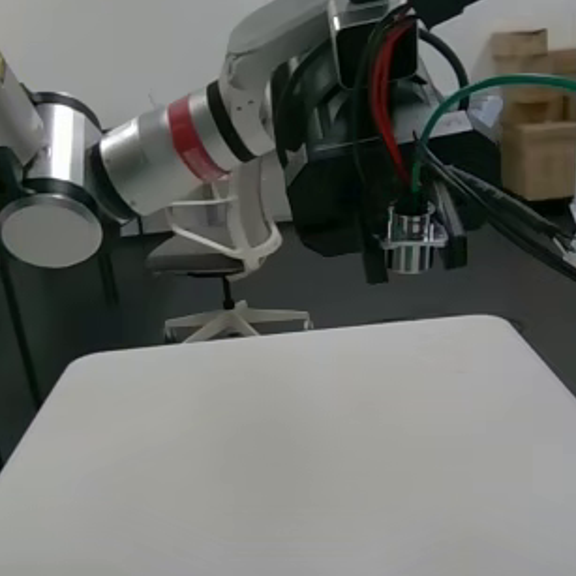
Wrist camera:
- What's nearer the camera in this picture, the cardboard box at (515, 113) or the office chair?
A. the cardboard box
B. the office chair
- B
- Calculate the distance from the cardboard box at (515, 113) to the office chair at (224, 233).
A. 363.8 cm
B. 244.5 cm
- B
